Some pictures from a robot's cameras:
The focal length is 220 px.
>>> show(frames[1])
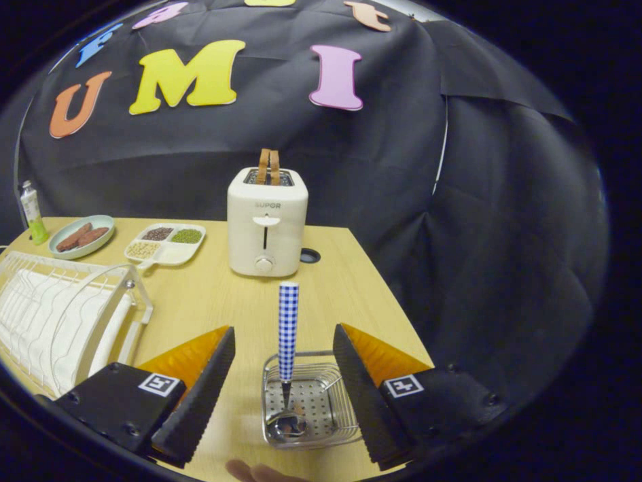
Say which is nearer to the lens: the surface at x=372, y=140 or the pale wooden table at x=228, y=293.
pale wooden table at x=228, y=293
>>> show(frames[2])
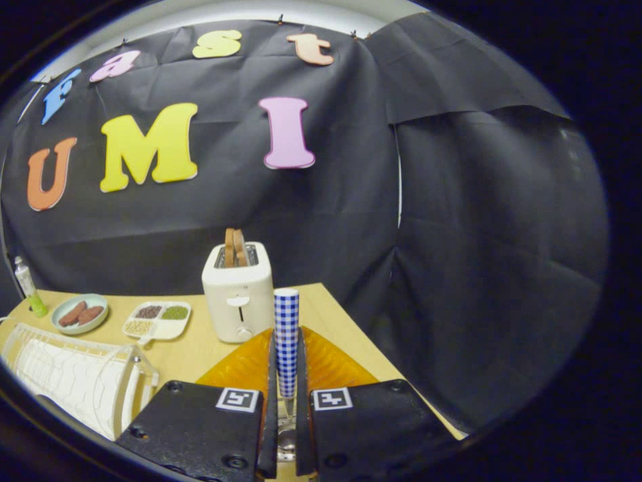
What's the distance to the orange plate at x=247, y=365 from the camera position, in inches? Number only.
3.4
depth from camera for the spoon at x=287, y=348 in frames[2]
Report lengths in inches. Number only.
4.2
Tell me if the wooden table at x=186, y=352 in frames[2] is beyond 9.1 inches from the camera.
Yep.
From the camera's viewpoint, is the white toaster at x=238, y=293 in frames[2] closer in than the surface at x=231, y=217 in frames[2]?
Yep.
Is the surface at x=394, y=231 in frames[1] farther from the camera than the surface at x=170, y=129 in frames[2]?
Yep.
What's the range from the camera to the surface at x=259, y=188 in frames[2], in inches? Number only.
24.5
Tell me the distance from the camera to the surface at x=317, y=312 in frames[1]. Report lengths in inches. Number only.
12.0
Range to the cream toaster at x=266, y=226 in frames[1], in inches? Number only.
11.4
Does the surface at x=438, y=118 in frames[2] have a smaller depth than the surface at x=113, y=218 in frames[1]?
Nope.
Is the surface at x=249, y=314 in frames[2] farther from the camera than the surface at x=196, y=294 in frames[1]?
Yep.
